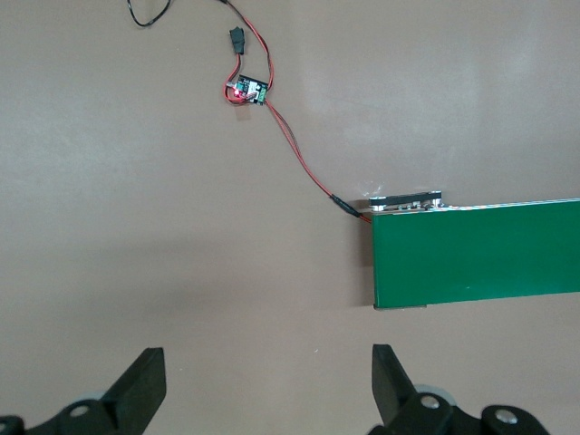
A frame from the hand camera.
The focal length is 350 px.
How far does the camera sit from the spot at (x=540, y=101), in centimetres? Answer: 57.8 centimetres
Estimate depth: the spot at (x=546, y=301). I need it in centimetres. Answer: 62.9 centimetres
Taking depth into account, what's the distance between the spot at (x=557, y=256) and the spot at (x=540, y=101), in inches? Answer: 10.0 inches
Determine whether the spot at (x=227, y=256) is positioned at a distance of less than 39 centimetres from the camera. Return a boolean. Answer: false
